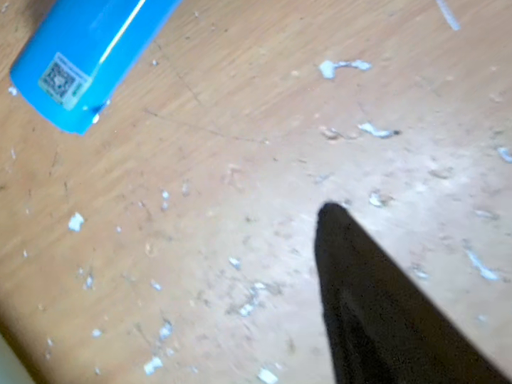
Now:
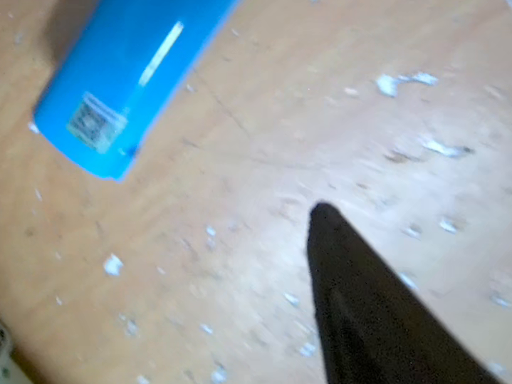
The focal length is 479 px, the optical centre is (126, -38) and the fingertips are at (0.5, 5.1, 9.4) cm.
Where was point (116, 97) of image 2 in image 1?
[84, 58]
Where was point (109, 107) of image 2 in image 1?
[77, 67]
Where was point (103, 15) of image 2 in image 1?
out of view
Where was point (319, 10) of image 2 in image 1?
out of view
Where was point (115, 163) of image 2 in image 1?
[80, 118]
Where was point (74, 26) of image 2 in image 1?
out of view
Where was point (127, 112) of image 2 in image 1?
[93, 72]
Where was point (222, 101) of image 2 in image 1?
[182, 76]
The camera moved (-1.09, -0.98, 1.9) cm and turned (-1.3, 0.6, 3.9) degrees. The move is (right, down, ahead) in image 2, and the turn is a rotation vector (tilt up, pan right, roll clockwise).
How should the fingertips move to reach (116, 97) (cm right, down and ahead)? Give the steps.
Same point in image 1: (84, 58)
Lens distortion: small
With the camera's turn undone = (84, 58) rotated by (1.3, -0.6, -3.9) degrees = (85, 50)
Disparity in y = 50 - 97 = -47 px
Pixels from centre = 50 - (-38) = 88 px
Depth = (focal length * move down - pixels from centre * move ahead) / disparity = (479 * (-0.98) - 88 * 1.9) / (-47) = (-469.42 - 167.2) / (-47) = -636.62 / (-47) = 13.5 cm
Right of the camera ~ -0.3 cm
Down from the camera ~ 3.5 cm
From the fingertips = (right, down, depth) - fingertips = (-0.3, 3.5, 13.5) - (0.5, 5.1, 9.4) = (-0.8, -1.6, 4.1) cm
Between the fingers? no
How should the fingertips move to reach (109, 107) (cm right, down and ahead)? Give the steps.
Same point in image 1: (77, 67)
Lens distortion: small
With the camera's turn undone = (77, 67) rotated by (1.3, -0.6, -3.9) degrees = (79, 59)
Disparity in y = 59 - 107 = -48 px
Pixels from centre = 59 - (-38) = 97 px
Depth = (focal length * move down - pixels from centre * move ahead) / disparity = (479 * (-0.98) - 97 * 1.9) / (-48) = (-469.42 - 184.3) / (-48) = -653.72 / (-48) = 13.6 cm
Right of the camera ~ -0.5 cm
Down from the camera ~ 3.8 cm
From the fingertips = (right, down, depth) - fingertips = (-0.5, 3.8, 13.6) - (0.5, 5.1, 9.4) = (-1.0, -1.3, 4.2) cm
Between the fingers? no
